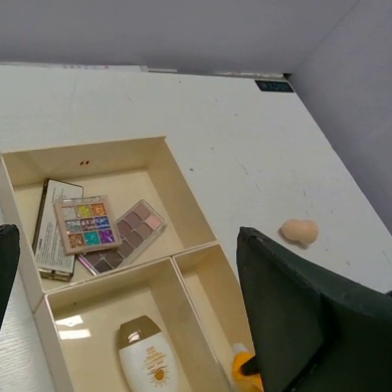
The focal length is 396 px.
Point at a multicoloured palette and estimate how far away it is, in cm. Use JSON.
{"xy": [88, 223], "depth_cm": 48.7}
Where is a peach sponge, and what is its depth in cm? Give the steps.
Position in the image: (298, 232)
Edges: (280, 230), (317, 233)
Span in the image = sqrt((317 - 280)^2 + (233 - 230)^2) = 37 px
Physical span ≈ 5.6 cm
Depth = focal length * physical span / span in the image = 396 * 5.6 / 37 = 59.9 cm
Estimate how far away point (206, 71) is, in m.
0.83
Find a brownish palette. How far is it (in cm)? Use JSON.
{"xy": [136, 229], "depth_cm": 52.4}
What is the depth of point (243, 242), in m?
0.14
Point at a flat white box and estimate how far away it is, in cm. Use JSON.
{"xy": [53, 238], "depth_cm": 46.6}
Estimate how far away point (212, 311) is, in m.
0.51
